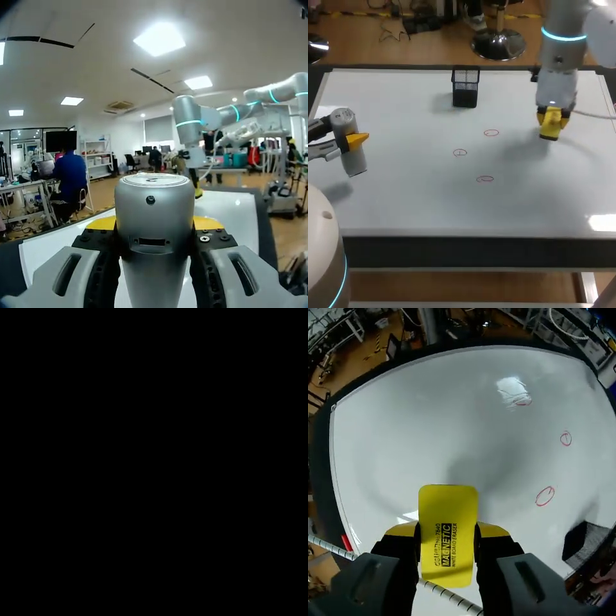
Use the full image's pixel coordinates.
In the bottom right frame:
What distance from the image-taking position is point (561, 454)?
192 millimetres

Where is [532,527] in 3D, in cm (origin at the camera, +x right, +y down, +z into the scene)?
(11.5, 10.3, 17.7)

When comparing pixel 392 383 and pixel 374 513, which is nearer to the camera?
pixel 374 513

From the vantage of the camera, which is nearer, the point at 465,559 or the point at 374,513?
the point at 465,559

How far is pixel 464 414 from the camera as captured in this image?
0.194m

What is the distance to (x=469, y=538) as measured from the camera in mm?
93

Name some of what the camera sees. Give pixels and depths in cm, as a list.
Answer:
- eraser [447,526]: 9.3 cm

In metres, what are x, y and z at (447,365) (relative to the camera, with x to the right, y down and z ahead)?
(-0.022, -0.181, 0.205)

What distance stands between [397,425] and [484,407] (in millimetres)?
139

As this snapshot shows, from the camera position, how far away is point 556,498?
0.600 feet

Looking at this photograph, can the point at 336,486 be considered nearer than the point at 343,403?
Yes

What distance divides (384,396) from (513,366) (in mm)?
259

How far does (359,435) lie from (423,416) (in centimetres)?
12.4

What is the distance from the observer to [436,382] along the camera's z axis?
0.200 m

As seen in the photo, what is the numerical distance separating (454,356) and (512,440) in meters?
0.198

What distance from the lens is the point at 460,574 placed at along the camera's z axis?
0.085 meters

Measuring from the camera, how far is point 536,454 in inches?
7.48

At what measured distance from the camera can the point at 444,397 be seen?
196 mm
